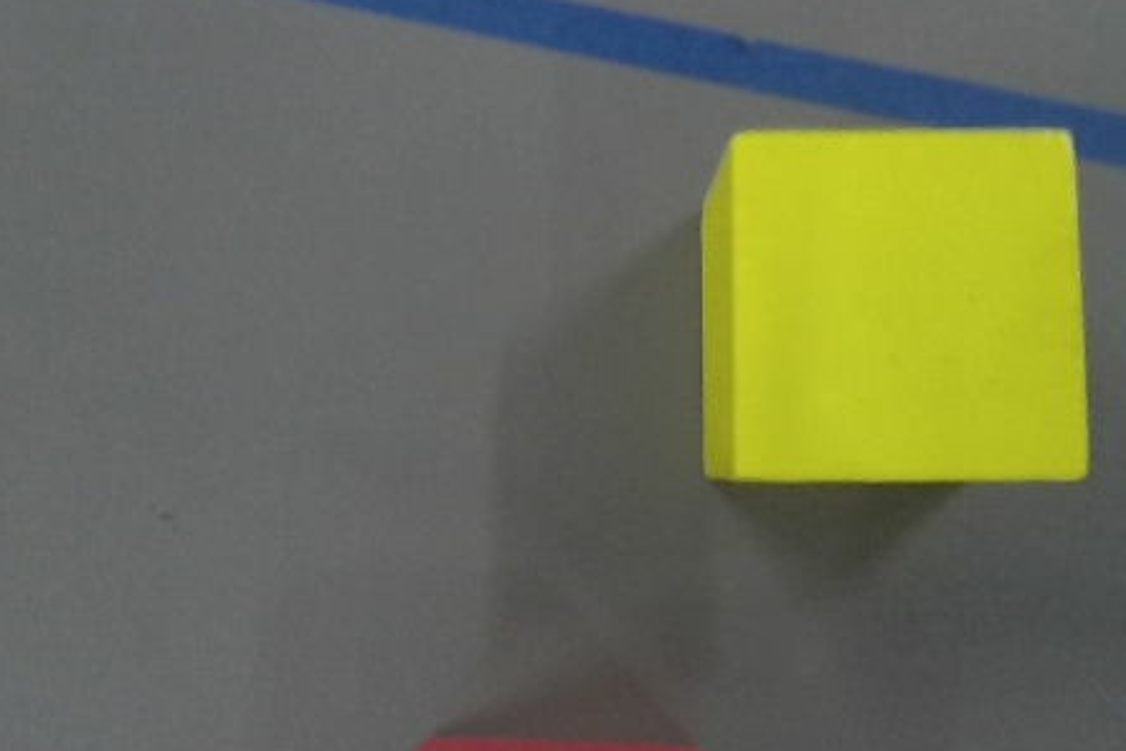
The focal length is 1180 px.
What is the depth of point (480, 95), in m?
0.219
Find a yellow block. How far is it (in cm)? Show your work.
Location: (893, 277)
Endpoints: (895, 130), (895, 480)
Apparent size = 480 − 130 = 350 px
Real size ≈ 5.0 cm
Depth = focal length × real size / apparent size = 1180 × 5.0 / 350 = 16.9 cm
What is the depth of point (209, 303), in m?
0.217
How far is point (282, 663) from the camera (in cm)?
21.3
